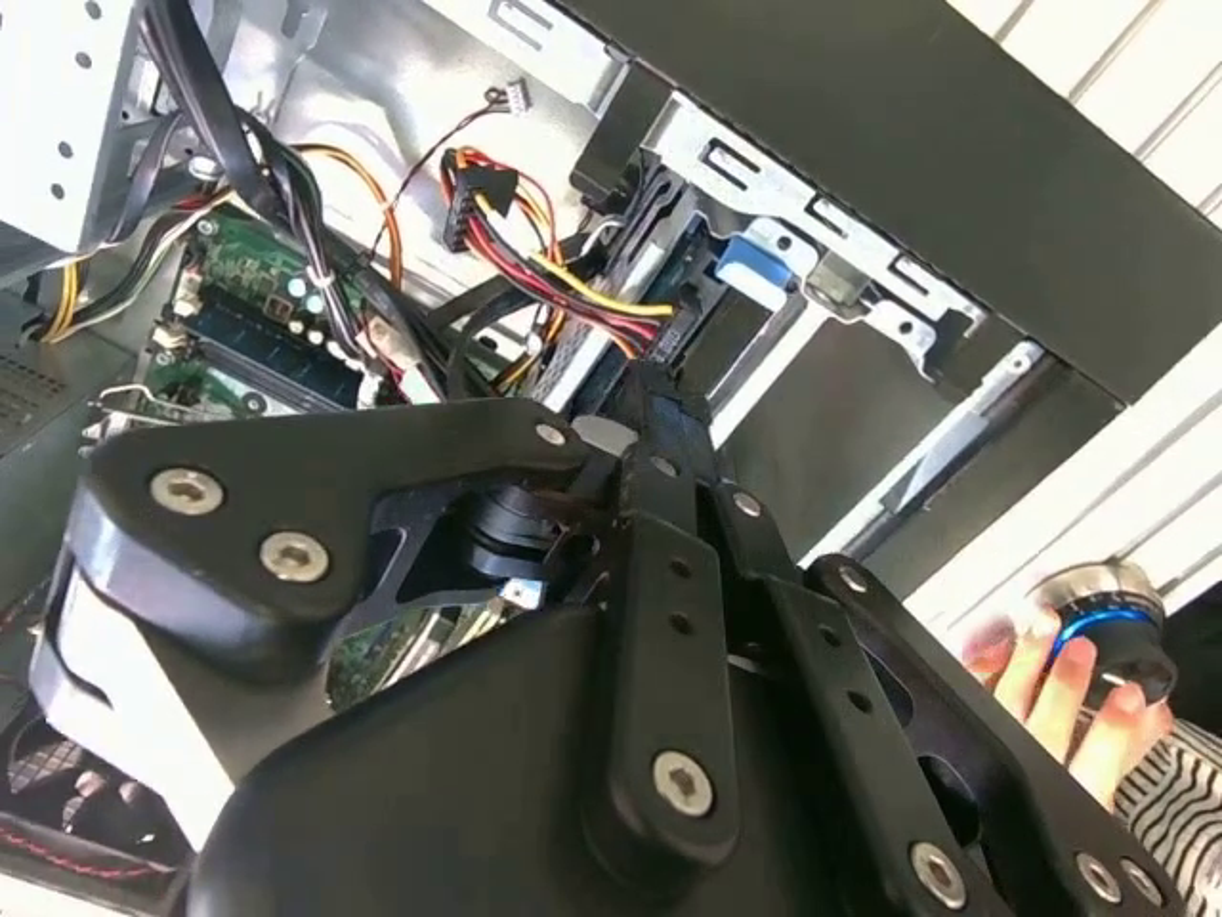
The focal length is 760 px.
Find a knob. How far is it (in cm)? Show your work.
Position in the image: (1104, 602)
Edge pixels: (1081, 565), (1127, 680)
Apparent size = sqrt((1127 - 1081)^2 + (680 - 565)^2) = 124 px
Actual size ≈ 6.1 cm
Depth = focal length * actual size / apparent size = 760 * 6.1 / 124 = 37.4 cm
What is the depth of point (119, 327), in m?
0.35
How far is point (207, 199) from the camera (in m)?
0.29
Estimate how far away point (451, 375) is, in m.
0.28
